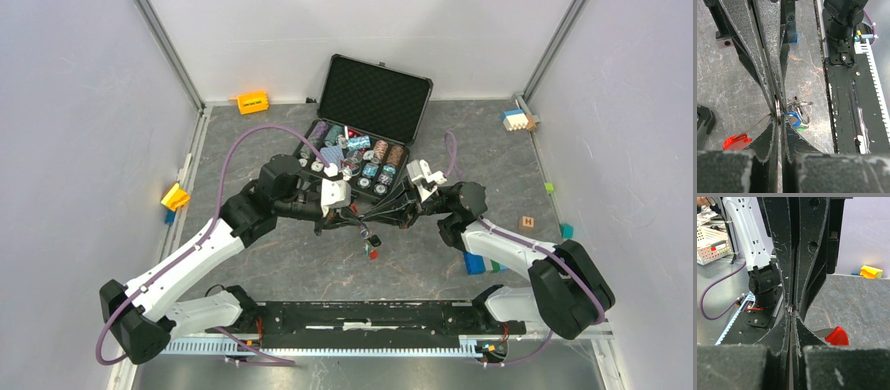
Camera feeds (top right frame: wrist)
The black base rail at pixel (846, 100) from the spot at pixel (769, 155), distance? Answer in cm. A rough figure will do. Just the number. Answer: 39
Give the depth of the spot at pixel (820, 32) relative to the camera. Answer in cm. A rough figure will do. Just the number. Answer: 51
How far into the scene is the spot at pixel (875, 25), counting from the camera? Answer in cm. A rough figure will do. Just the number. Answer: 52
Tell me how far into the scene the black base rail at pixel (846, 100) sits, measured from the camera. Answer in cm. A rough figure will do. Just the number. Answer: 43
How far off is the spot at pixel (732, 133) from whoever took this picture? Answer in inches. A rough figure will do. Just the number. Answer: 15
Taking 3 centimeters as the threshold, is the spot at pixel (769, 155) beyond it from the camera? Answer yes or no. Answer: Yes
